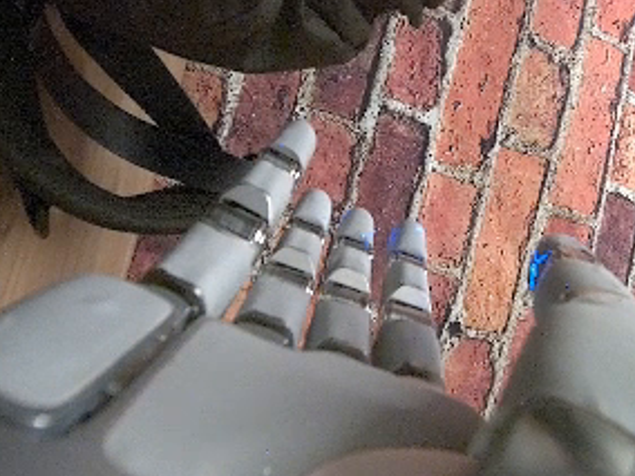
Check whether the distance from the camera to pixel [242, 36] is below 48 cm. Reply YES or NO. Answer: YES
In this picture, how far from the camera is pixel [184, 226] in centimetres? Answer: Approximately 30.3 cm.
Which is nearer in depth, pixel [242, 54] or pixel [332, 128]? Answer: Pretty sure it's pixel [242, 54].
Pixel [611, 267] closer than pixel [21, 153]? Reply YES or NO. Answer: NO
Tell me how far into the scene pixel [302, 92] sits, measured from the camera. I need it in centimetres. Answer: It's about 50.4 cm away.
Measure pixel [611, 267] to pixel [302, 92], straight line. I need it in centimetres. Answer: That's roughly 38.2 cm.
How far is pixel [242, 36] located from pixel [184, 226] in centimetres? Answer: Best guess: 13.2 cm.
